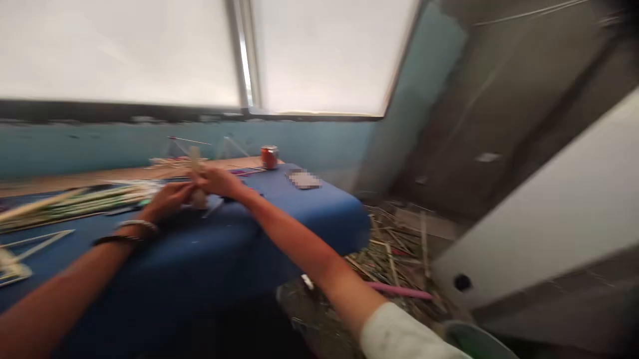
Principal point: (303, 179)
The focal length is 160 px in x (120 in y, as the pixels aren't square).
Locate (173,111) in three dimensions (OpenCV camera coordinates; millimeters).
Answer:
(-499, -348, 609)

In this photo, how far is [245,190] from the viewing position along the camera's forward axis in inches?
13.06

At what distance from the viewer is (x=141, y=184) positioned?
419mm

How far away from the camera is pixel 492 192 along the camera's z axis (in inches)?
55.59

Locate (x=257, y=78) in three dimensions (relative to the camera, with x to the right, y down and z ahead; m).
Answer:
(-0.192, -0.561, 0.662)

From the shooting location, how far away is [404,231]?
4.277 ft

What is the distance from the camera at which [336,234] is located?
0.359m

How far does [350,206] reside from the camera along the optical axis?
38.6 cm

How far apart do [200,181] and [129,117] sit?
599mm

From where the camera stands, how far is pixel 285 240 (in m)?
0.277

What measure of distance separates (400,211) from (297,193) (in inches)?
56.83

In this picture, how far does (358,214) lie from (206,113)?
0.748 m

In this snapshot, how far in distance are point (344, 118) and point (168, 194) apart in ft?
3.469

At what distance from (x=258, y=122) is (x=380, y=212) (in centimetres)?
123.3

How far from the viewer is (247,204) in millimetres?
311

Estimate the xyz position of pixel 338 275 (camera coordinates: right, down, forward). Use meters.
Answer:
(0.050, 0.178, 0.222)

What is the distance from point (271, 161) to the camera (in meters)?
0.592
